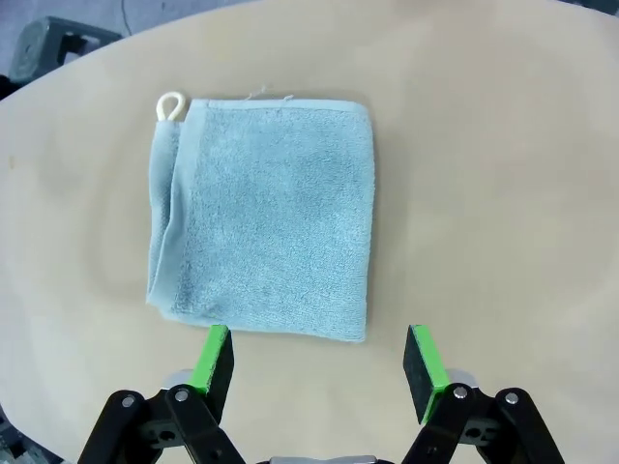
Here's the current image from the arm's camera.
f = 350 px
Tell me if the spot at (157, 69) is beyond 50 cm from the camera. no
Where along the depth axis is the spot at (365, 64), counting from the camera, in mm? Maybe 241 mm.
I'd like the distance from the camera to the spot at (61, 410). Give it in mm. About 395 mm.
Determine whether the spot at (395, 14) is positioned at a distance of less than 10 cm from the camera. no
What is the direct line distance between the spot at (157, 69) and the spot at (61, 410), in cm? Roughly 50.1 cm.
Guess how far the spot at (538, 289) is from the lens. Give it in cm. It's about 23.7 cm away.
